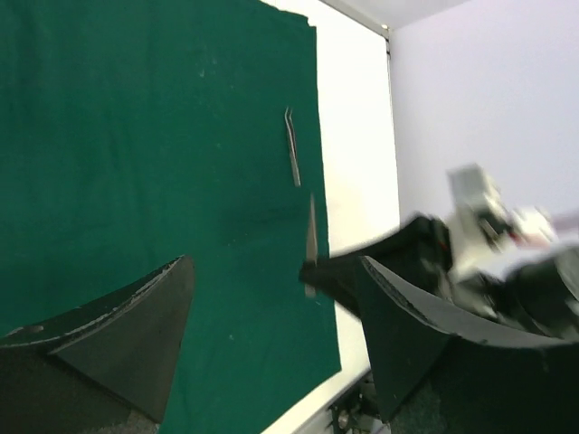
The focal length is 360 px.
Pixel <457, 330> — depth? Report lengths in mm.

Looks like 73 millimetres.

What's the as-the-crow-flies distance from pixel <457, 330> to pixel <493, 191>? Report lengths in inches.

I get 7.9 inches.

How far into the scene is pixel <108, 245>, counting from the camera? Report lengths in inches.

It's 13.5 inches away.

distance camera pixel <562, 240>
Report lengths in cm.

The depth is 70.6 centimetres.

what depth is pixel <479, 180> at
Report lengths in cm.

Estimated at 24.6 centimetres.

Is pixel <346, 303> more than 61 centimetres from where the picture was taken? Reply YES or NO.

NO.

